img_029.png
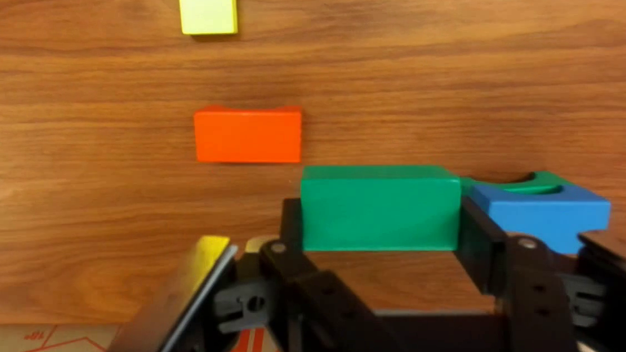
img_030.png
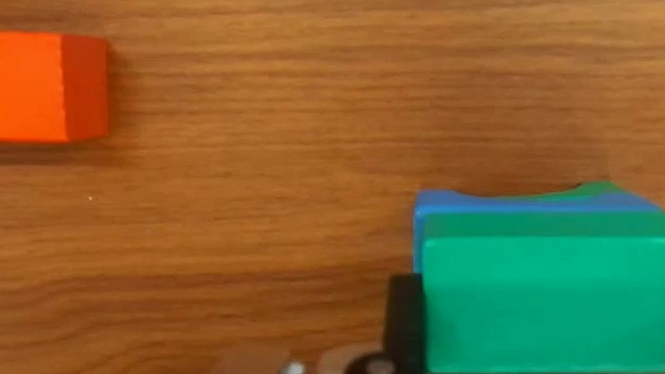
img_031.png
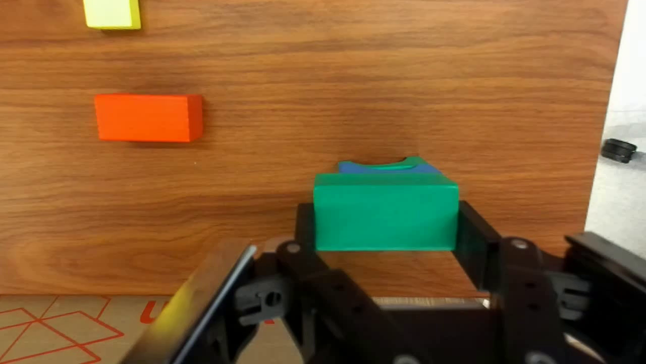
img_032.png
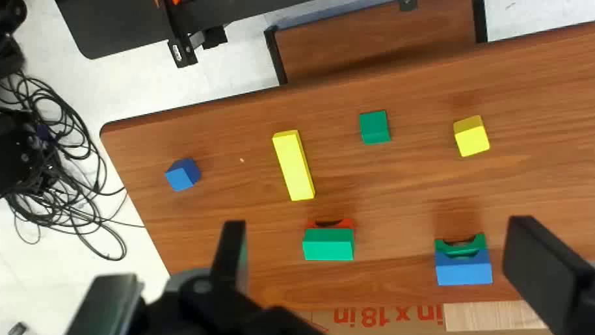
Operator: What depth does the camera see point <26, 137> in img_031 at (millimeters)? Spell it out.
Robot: Two hundred seventy-eight millimetres
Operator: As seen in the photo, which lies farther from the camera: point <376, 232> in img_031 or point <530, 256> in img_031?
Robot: Point <376, 232> in img_031
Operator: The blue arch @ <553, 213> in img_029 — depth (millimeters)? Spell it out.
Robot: Two hundred nine millimetres
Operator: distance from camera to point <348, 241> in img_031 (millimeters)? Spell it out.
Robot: One hundred sixty-four millimetres
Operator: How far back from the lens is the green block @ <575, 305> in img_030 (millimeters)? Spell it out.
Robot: One hundred fifty-three millimetres
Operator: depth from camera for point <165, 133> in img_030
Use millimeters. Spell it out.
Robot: Two hundred fifty-nine millimetres
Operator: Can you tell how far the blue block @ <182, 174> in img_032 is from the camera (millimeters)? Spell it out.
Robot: Six hundred ten millimetres
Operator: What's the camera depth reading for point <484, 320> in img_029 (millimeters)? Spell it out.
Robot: Ninety-four millimetres
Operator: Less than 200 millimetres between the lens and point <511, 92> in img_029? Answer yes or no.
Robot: No
